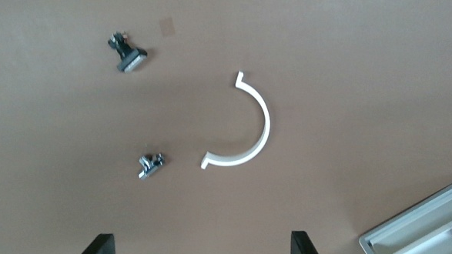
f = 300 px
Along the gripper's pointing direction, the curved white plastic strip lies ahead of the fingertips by 40.0 cm.
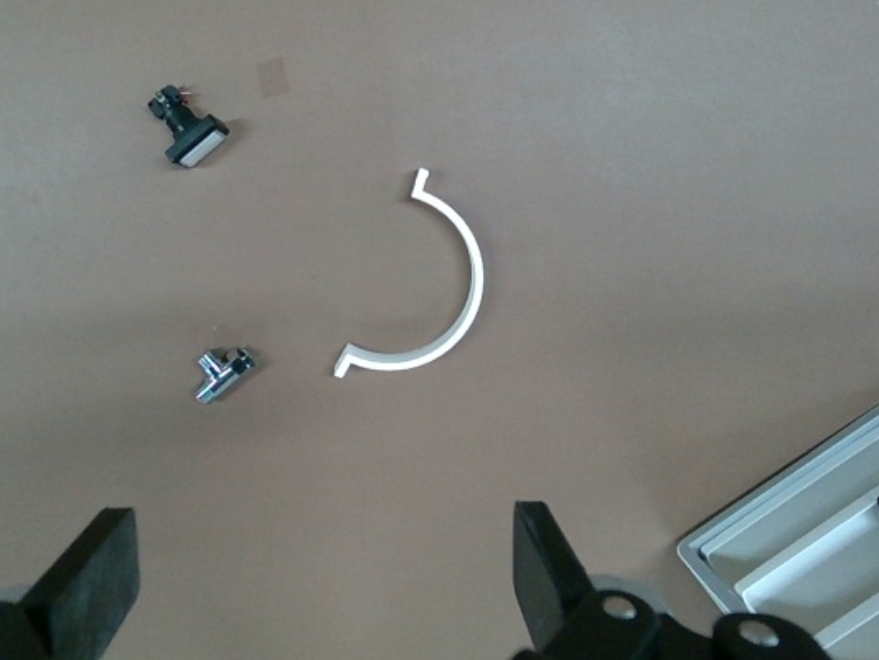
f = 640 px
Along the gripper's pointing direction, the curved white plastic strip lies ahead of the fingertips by 39.4 cm.
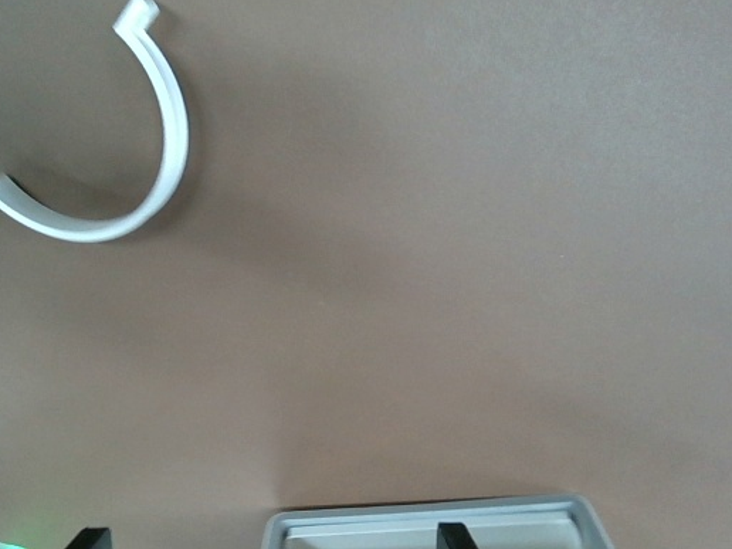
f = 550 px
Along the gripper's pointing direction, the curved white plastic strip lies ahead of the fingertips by 18.6 cm.
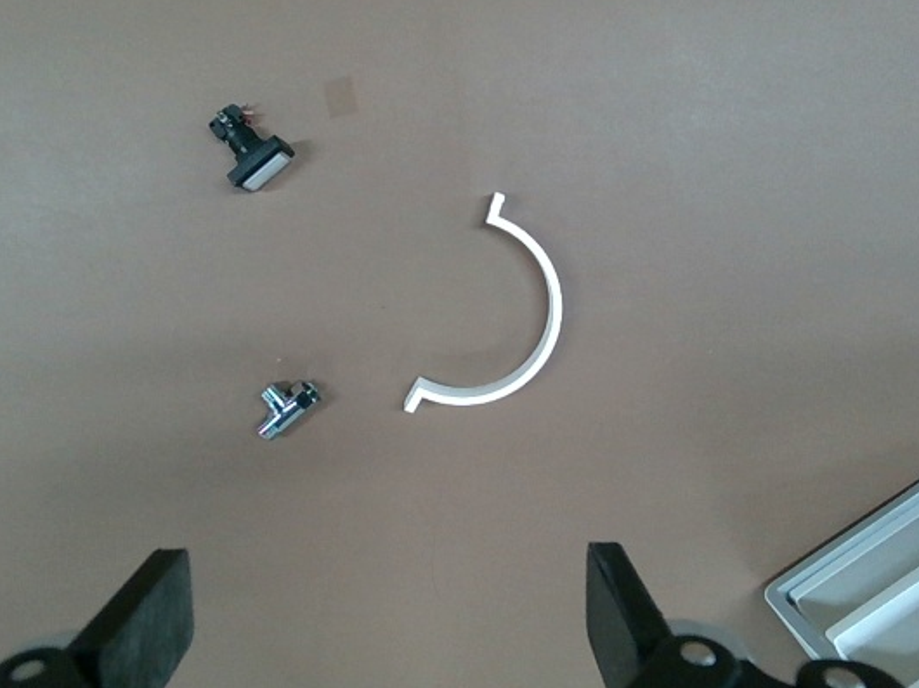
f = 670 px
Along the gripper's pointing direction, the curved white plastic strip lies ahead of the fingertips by 38.9 cm.
